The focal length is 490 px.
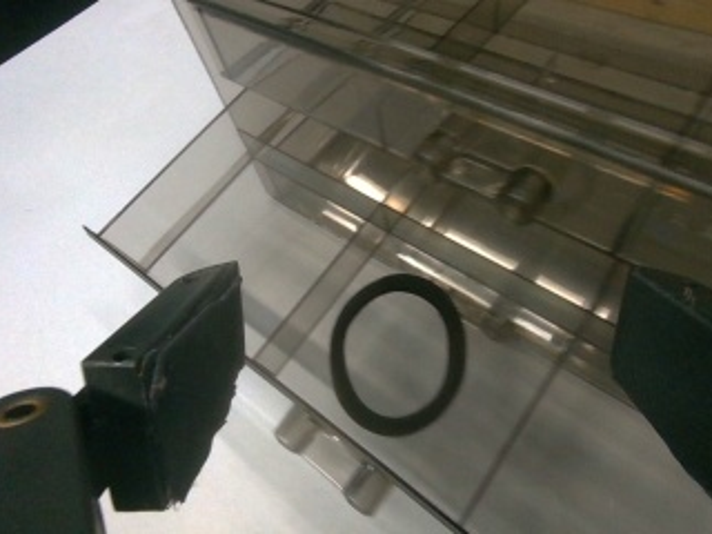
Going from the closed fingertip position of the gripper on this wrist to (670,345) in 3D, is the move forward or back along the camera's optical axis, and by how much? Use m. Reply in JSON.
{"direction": "back", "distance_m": 0.033}

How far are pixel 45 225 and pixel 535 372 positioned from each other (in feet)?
0.840

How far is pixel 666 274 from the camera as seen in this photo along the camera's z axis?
9.0 cm

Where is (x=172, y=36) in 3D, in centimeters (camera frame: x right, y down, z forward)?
(-12.8, -16.2, 34.4)

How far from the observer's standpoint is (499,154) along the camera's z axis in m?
0.116

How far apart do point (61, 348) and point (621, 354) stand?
0.226 meters

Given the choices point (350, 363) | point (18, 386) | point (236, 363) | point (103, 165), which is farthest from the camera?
point (103, 165)

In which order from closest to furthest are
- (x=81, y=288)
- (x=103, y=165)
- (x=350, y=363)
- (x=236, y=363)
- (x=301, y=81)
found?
(x=236, y=363) → (x=301, y=81) → (x=350, y=363) → (x=81, y=288) → (x=103, y=165)

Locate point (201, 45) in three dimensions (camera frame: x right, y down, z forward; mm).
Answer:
(-53, -77, 170)

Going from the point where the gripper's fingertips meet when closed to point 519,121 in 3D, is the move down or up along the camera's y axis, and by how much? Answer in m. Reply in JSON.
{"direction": "up", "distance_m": 0.039}

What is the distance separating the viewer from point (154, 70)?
326 mm

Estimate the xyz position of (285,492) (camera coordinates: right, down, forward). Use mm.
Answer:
(-25, 80, 172)

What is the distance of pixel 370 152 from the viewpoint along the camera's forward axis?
0.154 m

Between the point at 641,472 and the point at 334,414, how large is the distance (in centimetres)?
10.7

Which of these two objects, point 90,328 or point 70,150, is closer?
point 90,328

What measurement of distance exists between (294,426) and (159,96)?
0.837ft

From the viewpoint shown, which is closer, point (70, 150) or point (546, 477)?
point (546, 477)

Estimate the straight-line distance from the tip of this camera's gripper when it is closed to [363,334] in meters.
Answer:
0.089

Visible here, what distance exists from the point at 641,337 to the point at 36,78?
0.404 meters

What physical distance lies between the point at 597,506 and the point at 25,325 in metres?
0.250

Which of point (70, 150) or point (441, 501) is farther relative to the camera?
point (70, 150)

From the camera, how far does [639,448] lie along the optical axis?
0.518 ft

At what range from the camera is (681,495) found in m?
0.149

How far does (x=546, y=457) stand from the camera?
6.39 inches

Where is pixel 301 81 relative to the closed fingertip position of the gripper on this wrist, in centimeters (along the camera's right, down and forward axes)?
(-3.1, -6.3, 3.6)

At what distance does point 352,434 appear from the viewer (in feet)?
0.586

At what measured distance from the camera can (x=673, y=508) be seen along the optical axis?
148 mm
